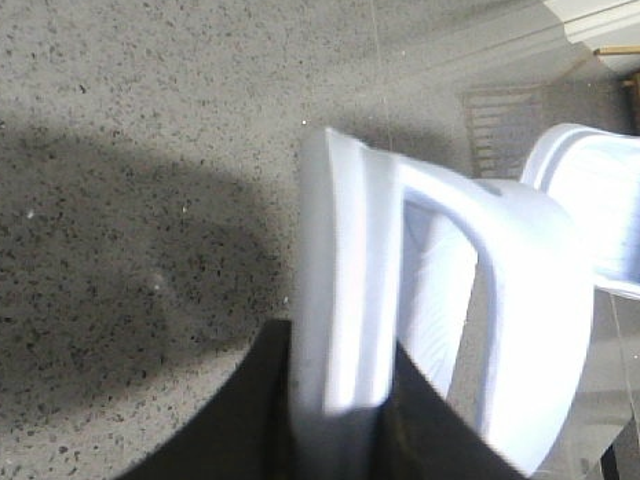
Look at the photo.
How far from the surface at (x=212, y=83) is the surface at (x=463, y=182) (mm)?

243 millimetres

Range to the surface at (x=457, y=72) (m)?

0.673 metres

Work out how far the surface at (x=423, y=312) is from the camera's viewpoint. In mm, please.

173 millimetres

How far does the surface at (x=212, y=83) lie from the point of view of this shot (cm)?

35.4 centimetres

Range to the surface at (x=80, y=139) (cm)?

27.8 centimetres

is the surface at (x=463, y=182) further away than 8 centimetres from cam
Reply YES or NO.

YES

